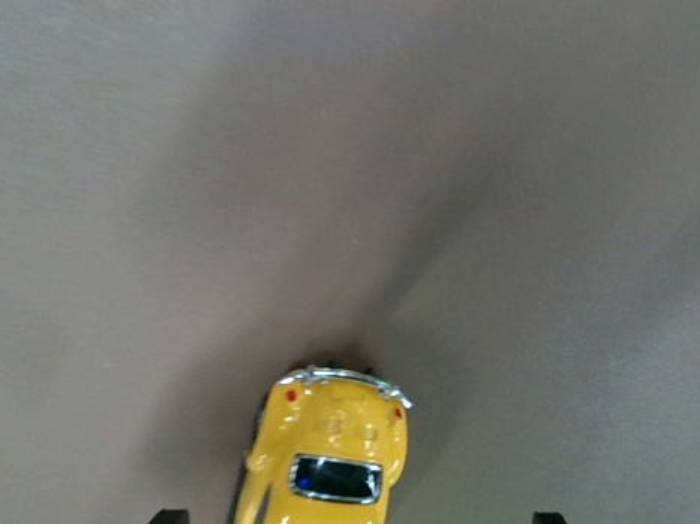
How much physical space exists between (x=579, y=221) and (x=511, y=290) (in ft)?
0.10

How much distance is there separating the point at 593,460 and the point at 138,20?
205 millimetres

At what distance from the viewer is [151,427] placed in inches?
7.16

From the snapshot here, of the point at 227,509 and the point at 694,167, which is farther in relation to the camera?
the point at 227,509

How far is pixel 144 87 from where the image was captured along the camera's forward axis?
0.15 m

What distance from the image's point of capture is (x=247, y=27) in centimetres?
14.7

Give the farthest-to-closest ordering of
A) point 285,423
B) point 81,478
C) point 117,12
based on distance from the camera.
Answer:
point 81,478 → point 285,423 → point 117,12

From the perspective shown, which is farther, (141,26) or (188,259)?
(188,259)

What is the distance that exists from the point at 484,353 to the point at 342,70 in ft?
0.32

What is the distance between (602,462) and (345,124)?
0.16m

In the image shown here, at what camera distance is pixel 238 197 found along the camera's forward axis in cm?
16.1

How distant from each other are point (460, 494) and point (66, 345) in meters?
0.14

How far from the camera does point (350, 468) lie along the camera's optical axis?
0.16 metres

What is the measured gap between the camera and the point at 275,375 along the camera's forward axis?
0.18 meters

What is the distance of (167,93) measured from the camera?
150mm

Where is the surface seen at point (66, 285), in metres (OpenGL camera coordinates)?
(-0.076, -0.007, -0.163)

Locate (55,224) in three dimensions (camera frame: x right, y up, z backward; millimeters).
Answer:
(-76, 9, -157)

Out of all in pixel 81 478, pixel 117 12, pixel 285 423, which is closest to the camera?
pixel 117 12

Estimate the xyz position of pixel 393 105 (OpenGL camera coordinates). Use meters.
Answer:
(0.012, 0.042, -0.157)

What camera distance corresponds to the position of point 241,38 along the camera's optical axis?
5.82 inches

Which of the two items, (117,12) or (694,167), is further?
(694,167)

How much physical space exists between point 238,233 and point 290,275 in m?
0.02

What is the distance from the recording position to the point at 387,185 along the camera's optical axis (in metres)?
0.16
